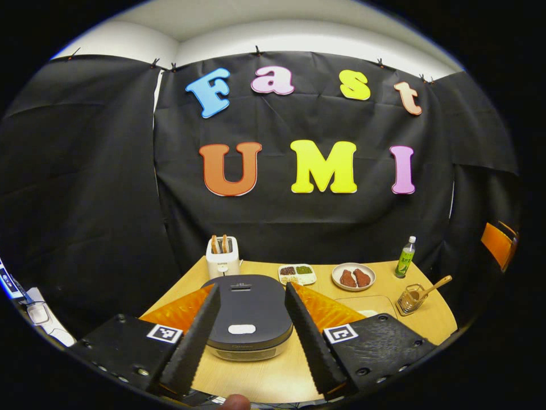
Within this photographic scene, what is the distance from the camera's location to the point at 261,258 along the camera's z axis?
34.27 inches

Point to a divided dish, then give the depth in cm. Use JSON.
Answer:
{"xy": [297, 274], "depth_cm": 67.7}

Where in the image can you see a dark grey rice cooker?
(248, 311)

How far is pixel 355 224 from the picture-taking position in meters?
0.841

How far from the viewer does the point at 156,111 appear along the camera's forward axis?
2.495 ft

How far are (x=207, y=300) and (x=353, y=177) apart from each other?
0.865 meters

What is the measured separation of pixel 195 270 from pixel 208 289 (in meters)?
0.677

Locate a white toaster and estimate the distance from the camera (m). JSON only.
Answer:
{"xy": [222, 259], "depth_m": 0.543}

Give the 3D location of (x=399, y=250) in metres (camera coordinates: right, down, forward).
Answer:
(0.734, 0.291, 0.826)

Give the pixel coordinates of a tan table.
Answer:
(259, 372)

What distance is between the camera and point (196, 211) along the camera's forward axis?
2.806 feet

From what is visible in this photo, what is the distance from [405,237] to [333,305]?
1013mm

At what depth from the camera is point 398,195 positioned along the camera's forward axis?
798 mm

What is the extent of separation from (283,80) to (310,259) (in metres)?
1.063

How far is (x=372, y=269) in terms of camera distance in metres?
0.665

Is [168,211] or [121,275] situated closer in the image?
[121,275]

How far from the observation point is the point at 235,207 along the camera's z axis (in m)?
0.855

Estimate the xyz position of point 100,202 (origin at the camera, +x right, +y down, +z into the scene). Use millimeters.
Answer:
(-737, -16, 517)

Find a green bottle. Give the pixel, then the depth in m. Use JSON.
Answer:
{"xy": [405, 259], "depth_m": 0.549}

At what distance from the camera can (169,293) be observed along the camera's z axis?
0.507 meters

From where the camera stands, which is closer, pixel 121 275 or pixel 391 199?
pixel 121 275
